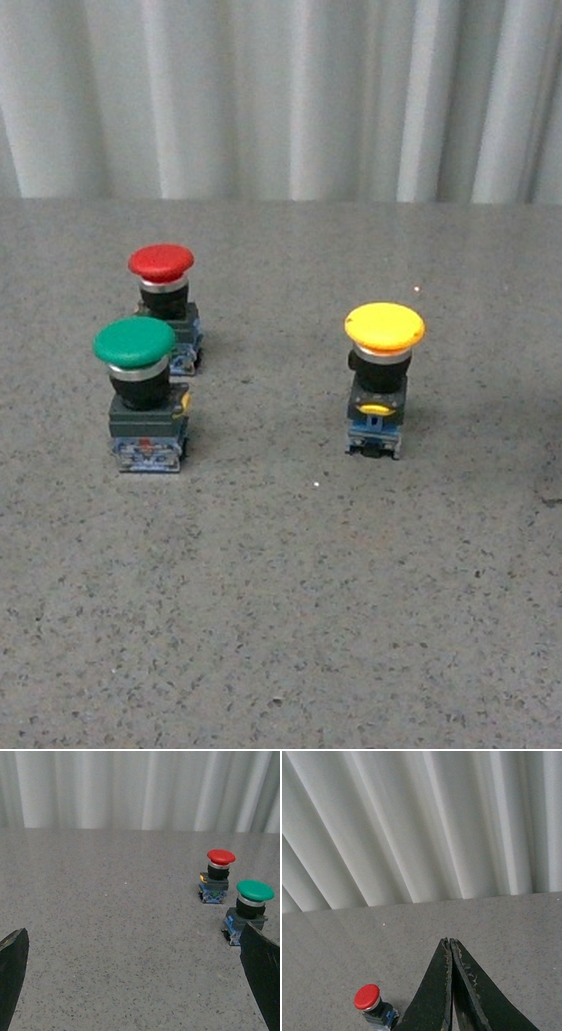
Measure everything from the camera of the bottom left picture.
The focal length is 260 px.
Distance from the fingertips to the green button at (251,906): 24.0 centimeters.
